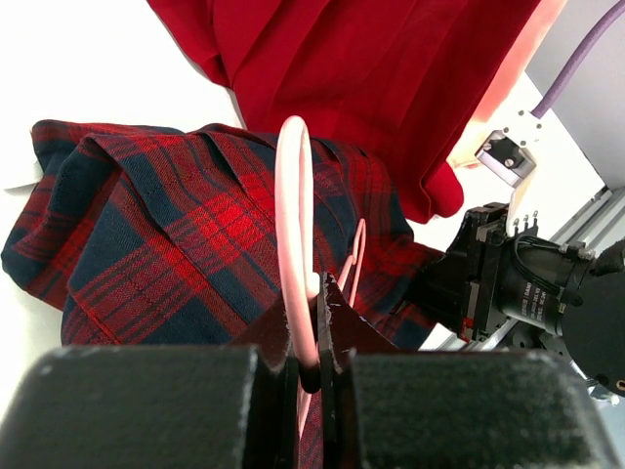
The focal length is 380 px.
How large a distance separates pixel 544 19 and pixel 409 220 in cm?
21.8

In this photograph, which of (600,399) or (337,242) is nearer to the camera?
(337,242)

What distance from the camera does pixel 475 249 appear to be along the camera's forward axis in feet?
0.89

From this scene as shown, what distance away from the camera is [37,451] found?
0.03 metres

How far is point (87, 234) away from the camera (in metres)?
0.23

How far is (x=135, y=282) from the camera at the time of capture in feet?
0.64

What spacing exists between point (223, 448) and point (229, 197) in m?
0.21

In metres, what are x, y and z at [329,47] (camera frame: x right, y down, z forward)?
(0.011, -0.149, 0.297)

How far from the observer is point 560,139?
1.913 feet

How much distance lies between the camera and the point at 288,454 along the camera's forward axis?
6.8 centimetres

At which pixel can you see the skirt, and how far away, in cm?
[157, 244], 20.4 cm

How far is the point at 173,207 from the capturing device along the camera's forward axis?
0.21 meters

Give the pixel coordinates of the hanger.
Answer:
(292,225)

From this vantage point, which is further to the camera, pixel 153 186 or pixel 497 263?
pixel 497 263

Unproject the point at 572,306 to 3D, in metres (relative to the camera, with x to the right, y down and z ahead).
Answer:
(0.156, 0.042, 0.229)

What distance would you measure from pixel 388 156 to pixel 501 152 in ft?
0.47

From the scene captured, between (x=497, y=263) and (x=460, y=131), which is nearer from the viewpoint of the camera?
(x=497, y=263)

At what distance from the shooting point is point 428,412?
0.102 ft

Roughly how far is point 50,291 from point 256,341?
0.749 feet
